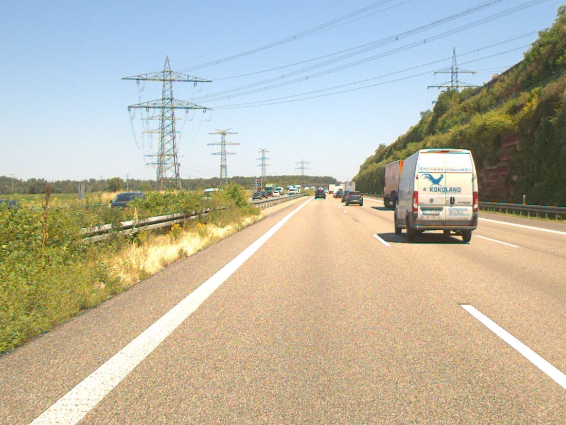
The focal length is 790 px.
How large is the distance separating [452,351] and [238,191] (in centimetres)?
3519

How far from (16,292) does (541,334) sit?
5.59 m

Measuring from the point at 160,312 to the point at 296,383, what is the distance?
3957 mm

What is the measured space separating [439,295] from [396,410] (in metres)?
6.06

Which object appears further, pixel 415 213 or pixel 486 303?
pixel 415 213

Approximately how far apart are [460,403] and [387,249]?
47.9 feet

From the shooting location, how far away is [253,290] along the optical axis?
39.2 ft

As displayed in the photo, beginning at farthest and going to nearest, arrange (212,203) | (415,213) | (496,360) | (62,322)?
(212,203) → (415,213) → (62,322) → (496,360)

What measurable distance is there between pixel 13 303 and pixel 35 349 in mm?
1098

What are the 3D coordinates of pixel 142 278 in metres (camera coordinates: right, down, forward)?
(-2.39, 1.07, 13.64)

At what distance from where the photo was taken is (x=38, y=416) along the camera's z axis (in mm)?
5286

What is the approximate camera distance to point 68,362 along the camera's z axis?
275 inches

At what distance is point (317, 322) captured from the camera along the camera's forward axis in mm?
9180

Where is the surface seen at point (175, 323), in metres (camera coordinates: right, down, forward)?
(-1.21, 1.19, 9.03)

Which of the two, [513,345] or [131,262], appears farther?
[131,262]

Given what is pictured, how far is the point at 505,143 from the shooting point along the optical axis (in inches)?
2787

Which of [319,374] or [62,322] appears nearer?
[319,374]

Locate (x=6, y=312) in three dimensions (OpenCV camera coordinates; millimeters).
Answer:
(-2714, 937, 7945)

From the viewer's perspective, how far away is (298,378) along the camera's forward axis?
6354mm

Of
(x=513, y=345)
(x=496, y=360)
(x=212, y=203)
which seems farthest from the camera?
(x=212, y=203)

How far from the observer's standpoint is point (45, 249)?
1062 cm

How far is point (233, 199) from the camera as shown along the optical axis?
130 ft

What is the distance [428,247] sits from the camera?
21.4 metres
